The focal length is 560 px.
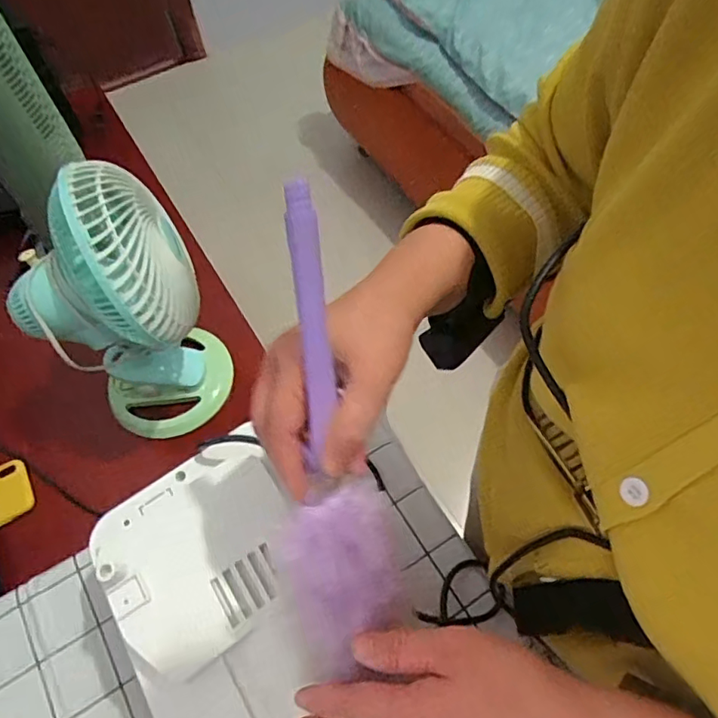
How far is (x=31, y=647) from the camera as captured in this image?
0.521 metres

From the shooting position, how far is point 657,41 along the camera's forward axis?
0.234 m

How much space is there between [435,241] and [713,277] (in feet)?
0.535

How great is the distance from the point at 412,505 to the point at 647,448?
1.191 ft

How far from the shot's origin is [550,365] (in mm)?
280

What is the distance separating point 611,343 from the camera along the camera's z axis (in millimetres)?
255

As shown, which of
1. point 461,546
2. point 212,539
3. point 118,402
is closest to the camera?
point 212,539

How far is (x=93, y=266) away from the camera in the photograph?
0.524 m

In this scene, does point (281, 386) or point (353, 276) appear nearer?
point (281, 386)

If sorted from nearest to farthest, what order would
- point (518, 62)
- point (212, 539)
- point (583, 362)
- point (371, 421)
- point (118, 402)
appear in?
point (583, 362) < point (371, 421) < point (212, 539) < point (118, 402) < point (518, 62)

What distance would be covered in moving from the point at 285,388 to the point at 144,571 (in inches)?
9.04

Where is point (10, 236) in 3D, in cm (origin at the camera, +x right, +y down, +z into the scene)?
(-57.5, -20.2, 92.3)

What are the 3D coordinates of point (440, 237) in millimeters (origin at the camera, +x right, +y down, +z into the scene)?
(51, -77, 349)

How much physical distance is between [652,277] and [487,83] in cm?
124.2

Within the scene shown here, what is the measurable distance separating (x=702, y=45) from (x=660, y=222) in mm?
68

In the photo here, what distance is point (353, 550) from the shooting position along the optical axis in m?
0.325

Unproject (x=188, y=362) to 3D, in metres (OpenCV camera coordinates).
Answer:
(-0.241, 0.005, 0.788)

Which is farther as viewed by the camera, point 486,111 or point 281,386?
point 486,111

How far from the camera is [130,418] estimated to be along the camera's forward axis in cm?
78.8

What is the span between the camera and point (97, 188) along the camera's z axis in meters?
0.553

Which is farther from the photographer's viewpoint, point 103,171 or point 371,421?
point 103,171

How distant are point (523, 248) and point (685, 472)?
0.194 meters

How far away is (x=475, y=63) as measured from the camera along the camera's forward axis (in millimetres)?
1311
